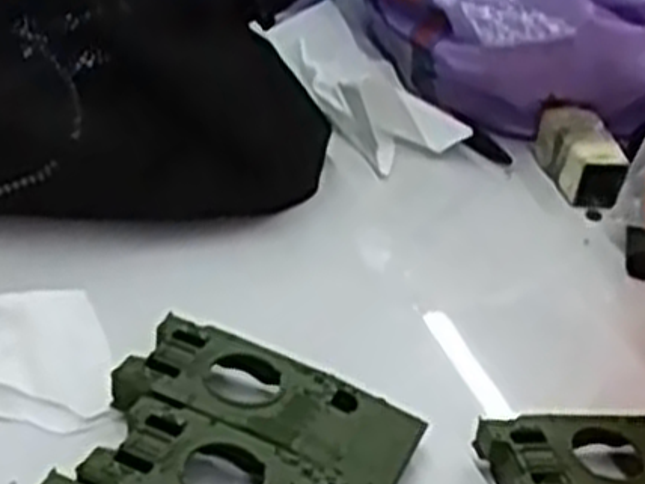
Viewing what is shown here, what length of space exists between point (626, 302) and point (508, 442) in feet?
0.556

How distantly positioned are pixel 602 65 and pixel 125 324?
0.297 meters

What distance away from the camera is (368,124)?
59.9cm

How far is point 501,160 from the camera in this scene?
2.024 feet

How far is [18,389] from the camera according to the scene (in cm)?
41.6

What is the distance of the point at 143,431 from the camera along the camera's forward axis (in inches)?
15.08

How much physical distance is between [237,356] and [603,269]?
20.7cm

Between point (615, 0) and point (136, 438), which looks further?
point (615, 0)

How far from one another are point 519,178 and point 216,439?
0.913 ft

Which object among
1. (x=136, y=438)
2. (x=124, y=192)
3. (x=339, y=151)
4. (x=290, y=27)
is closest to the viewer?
(x=136, y=438)

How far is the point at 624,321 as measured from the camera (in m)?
0.545

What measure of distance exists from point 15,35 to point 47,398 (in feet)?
0.684

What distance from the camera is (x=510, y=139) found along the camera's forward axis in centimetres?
64.0

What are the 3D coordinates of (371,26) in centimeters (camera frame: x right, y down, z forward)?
(3.0, -13.1, 71.4)

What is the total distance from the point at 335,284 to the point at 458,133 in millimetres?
129

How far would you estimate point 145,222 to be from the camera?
51.8 centimetres

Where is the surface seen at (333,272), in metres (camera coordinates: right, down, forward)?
(0.005, 0.014, 0.535)

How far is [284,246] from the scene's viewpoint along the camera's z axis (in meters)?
0.540

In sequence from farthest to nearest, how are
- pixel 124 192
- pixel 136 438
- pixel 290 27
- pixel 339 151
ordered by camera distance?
1. pixel 290 27
2. pixel 339 151
3. pixel 124 192
4. pixel 136 438

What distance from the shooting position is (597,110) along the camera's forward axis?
2.043 feet

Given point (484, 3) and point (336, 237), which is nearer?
point (336, 237)

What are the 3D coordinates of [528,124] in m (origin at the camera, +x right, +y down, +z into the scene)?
(0.110, -0.063, 0.631)

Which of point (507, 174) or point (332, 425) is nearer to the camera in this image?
point (332, 425)
